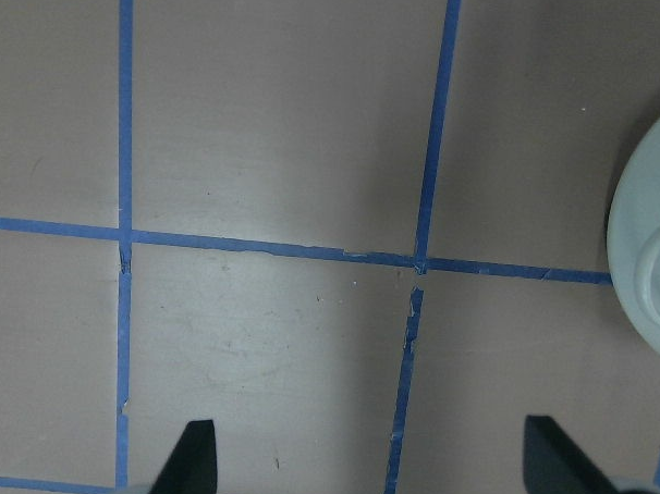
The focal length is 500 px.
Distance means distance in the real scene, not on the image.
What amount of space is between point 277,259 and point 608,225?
0.835 feet

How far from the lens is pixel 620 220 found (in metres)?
0.366

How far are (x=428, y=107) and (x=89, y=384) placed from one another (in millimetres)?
361

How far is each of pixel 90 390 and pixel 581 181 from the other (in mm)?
438

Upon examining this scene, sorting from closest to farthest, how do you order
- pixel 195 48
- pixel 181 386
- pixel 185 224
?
pixel 195 48, pixel 185 224, pixel 181 386

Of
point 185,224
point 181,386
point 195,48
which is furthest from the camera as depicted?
point 181,386

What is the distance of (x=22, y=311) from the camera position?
416 mm

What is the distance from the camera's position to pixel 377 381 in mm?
429

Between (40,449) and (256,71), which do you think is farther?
(40,449)

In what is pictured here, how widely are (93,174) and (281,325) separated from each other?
0.627 ft

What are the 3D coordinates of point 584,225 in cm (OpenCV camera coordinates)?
(20.2, -1.7, 40.3)

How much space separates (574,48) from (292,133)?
21.9cm

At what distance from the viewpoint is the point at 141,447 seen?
44.2 cm

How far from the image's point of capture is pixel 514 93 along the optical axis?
382 mm

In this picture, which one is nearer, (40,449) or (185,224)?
(185,224)

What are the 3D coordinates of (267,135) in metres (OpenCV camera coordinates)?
(-0.048, -0.086, 0.388)

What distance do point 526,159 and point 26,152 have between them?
38.7cm

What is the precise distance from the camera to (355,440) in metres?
0.441

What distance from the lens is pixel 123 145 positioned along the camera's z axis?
15.32 inches

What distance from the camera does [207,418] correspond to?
0.444 m

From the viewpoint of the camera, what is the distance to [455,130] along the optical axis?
388mm

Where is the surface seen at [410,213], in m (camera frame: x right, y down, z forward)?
(0.063, -0.026, 0.401)

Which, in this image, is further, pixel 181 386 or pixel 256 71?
pixel 181 386
